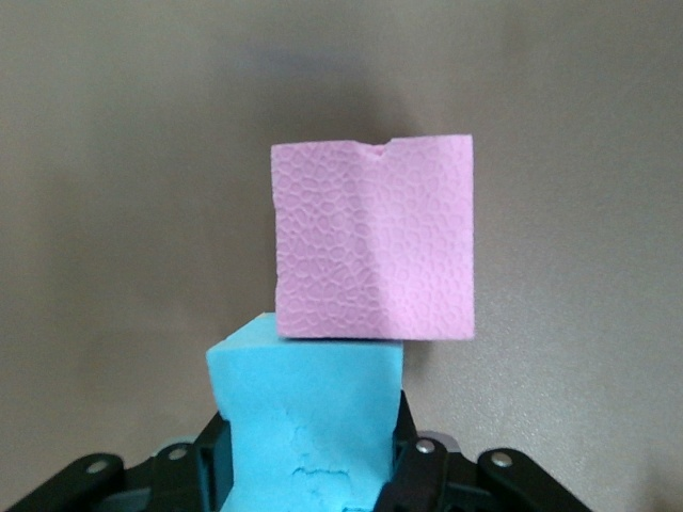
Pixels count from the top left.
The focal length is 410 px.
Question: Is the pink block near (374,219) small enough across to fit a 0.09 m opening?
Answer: Yes.

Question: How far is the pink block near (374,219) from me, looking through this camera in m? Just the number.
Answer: 0.120

